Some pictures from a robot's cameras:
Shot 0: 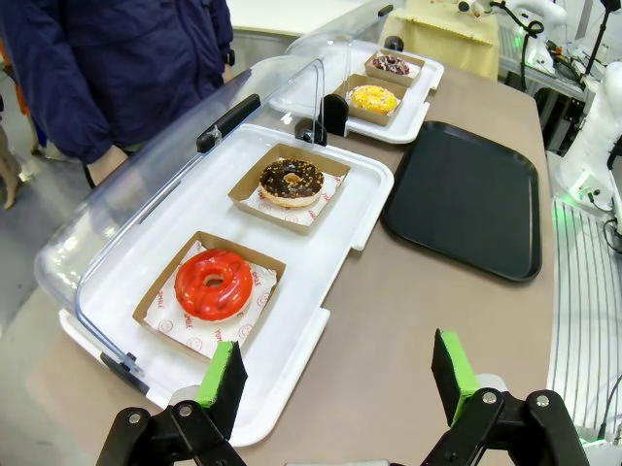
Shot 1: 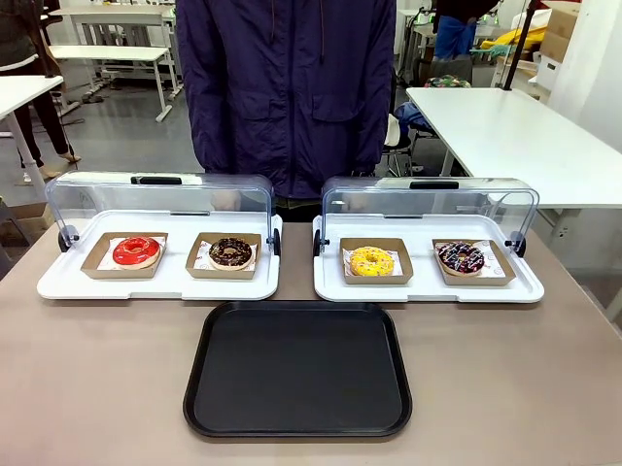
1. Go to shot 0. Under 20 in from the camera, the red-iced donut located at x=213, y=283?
yes
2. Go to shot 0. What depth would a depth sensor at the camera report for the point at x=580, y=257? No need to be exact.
approximately 25 in
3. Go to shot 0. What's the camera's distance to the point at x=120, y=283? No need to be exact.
approximately 17 in
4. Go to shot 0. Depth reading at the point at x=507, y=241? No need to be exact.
approximately 19 in
